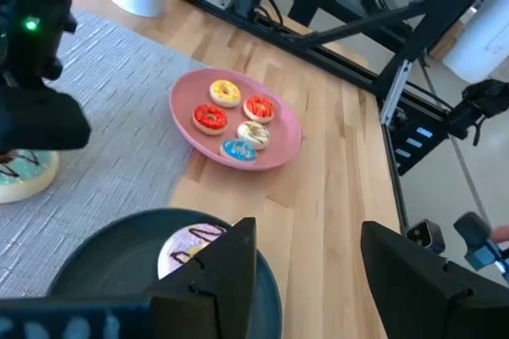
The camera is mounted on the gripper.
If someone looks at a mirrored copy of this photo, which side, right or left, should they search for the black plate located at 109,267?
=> right
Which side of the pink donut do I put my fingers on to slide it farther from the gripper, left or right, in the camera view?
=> right
